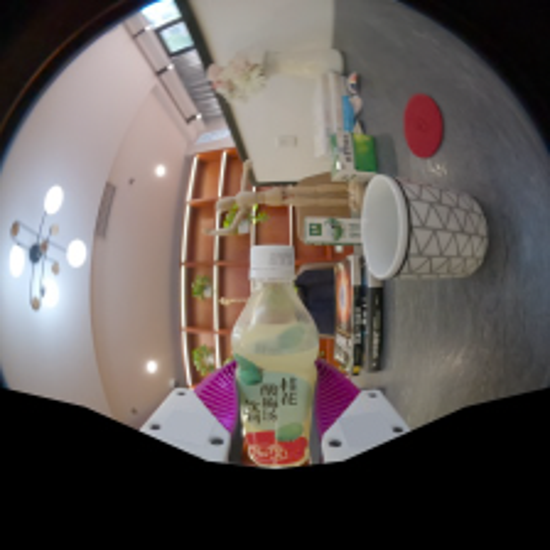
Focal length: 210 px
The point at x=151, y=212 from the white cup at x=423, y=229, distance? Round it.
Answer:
248 cm or so.
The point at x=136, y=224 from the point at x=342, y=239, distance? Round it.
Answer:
211 cm or so.
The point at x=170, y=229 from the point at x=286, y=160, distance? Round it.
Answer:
190 cm or so.
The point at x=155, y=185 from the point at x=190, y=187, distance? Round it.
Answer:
61 cm or so.
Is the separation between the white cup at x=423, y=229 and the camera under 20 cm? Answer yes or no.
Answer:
Yes
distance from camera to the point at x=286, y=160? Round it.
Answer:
The depth is 112 cm.
